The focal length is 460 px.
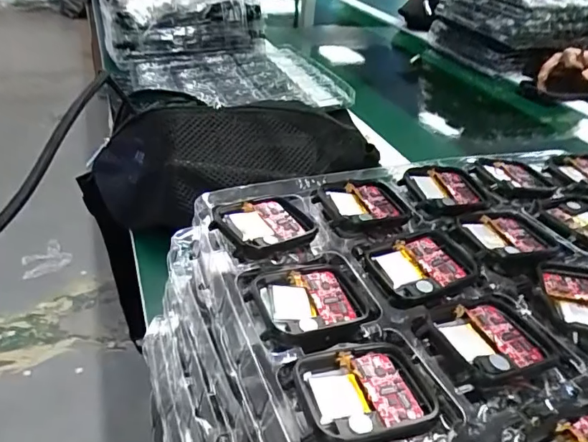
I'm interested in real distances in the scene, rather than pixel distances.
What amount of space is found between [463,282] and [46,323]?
1252 millimetres

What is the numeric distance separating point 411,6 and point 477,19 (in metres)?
0.205

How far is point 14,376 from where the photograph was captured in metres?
1.076

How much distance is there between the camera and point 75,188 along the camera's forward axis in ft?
4.381

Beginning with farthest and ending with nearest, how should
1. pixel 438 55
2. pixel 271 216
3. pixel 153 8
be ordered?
pixel 438 55 > pixel 153 8 > pixel 271 216

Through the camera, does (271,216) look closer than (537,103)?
Yes

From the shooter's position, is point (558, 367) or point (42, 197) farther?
point (42, 197)

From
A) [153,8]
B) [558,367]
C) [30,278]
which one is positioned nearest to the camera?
[558,367]

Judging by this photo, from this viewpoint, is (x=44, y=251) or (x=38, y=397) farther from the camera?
(x=44, y=251)

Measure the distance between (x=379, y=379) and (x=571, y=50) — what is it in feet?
3.061

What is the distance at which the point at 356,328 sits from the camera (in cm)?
18.3

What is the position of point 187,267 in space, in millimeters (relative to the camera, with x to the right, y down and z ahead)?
(-60, 26, 262)

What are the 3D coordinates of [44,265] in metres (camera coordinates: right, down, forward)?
(-0.729, 0.131, 1.355)

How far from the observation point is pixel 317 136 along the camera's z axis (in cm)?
44.6

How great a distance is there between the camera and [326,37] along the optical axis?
3.628 ft

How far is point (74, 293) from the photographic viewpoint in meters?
1.269

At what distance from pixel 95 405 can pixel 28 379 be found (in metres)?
0.182

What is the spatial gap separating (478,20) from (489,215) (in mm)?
856

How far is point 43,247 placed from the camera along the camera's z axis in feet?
4.567

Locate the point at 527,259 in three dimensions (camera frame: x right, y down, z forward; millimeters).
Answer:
(110, 18, 220)

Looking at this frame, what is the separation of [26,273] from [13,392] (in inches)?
15.15

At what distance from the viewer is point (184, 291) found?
10.46 inches

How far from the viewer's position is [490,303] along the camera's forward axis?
199 millimetres
